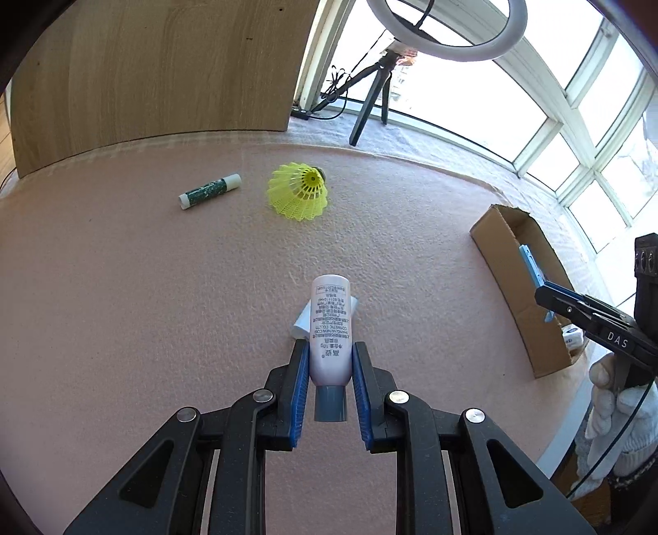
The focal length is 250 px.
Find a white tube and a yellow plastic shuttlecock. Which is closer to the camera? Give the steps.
White tube: at (330, 370), depth ≈ 10.6 cm
Yellow plastic shuttlecock: at (298, 190), depth ≈ 23.5 cm
Comparison: 10.6 < 23.5
Closer: white tube
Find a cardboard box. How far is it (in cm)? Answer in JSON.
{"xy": [499, 233], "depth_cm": 30.3}
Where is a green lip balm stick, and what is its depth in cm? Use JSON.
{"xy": [216, 188], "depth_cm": 23.3}
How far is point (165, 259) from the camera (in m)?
0.190
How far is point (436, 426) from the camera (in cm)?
6.5
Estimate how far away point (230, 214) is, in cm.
23.6
